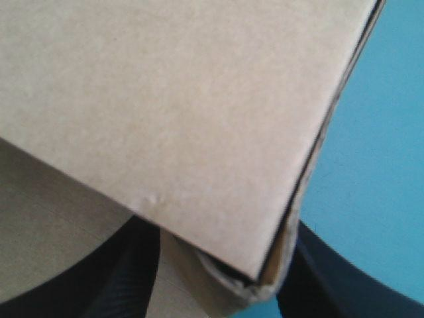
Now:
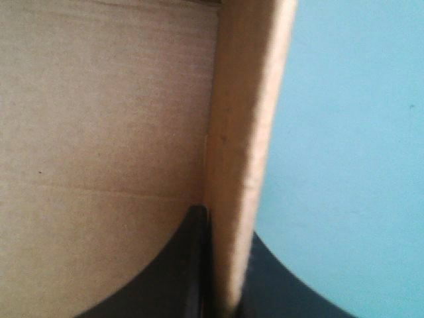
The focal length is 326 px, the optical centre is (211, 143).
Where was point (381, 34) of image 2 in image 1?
out of view
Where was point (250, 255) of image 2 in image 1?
on the gripper
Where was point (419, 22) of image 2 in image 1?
out of view
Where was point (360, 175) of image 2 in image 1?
out of view
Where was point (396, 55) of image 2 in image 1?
out of view
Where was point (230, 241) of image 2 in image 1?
on the gripper
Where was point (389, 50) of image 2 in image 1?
out of view
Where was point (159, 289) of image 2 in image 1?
on the gripper
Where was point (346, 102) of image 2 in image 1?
out of view
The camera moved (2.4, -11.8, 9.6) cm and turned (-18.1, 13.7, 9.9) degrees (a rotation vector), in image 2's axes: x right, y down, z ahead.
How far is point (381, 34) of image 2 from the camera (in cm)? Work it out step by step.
Same point in image 1: out of view, so can't triangulate
Depth by eye ≈ 17.5 cm
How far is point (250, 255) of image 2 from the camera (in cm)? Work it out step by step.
Same point in image 1: it moves with the camera, so can't triangulate
Depth by eye ≈ 8.4 cm
